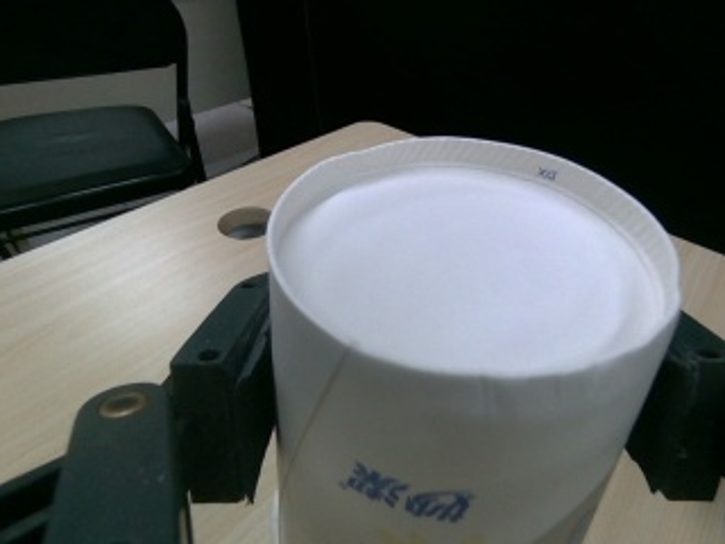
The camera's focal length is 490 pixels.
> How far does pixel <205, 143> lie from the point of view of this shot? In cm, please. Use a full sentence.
From the viewpoint of this photo, pixel <205, 143> is 166.3 cm away.
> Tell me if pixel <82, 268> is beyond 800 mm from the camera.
No.
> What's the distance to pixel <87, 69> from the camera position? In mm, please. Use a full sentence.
In this image, the depth of pixel <87, 69> is roughly 856 mm.
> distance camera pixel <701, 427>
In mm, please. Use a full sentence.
From the viewpoint of this photo, pixel <701, 427> is 69 mm away.
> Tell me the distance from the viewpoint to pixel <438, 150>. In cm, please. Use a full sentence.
The depth of pixel <438, 150> is 9.0 cm.
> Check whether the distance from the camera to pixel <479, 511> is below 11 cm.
Yes.
